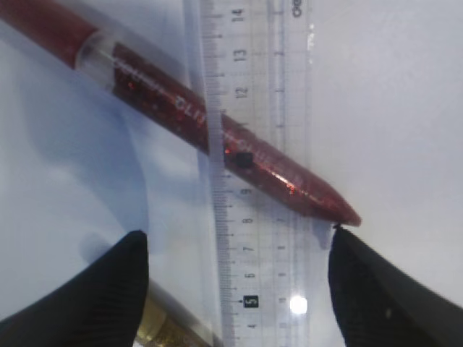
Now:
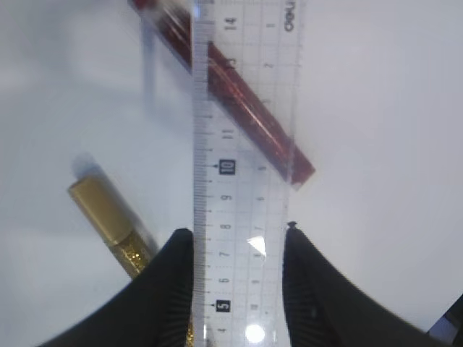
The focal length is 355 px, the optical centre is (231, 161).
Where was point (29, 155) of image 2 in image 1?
[32, 251]
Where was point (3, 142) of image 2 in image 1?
[2, 243]
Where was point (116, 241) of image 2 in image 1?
[150, 336]
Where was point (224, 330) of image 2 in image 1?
moved
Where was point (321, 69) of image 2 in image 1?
[359, 55]
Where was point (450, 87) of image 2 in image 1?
out of view
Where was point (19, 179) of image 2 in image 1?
[30, 280]
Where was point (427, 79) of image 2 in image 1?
out of view
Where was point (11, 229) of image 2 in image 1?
hidden
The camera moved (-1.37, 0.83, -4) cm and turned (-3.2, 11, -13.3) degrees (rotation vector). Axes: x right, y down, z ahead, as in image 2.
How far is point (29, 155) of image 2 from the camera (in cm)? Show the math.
Match in image 1: (32, 251)
Lens distortion: small
Without the rotation = (32, 251) rotated by (3.2, -11, 13.3) degrees = (-83, 179)
Shift in x = -83 - 29 = -112 px
Pixels from centre = -83 - 231 = -314 px
Depth = (focal length × move right - pixels from centre × move ahead) / shift = (355 × (-1.37) - (-314) × (-4)) / (-112) = (-486.35 - 1256) / (-112) = -1742.35 / (-112) = 15.6 cm
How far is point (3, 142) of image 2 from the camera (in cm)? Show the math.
Match in image 1: (2, 243)
Lens distortion: small
Without the rotation = (2, 243) rotated by (3.2, -11, 13.3) degrees = (-120, 162)
Shift in x = -120 - 3 = -123 px
Pixels from centre = -120 - 231 = -351 px
Depth = (focal length × move right - pixels from centre × move ahead) / shift = (355 × (-1.37) - (-351) × (-4)) / (-123) = (-486.35 - 1404) / (-123) = -1890.35 / (-123) = 15.4 cm
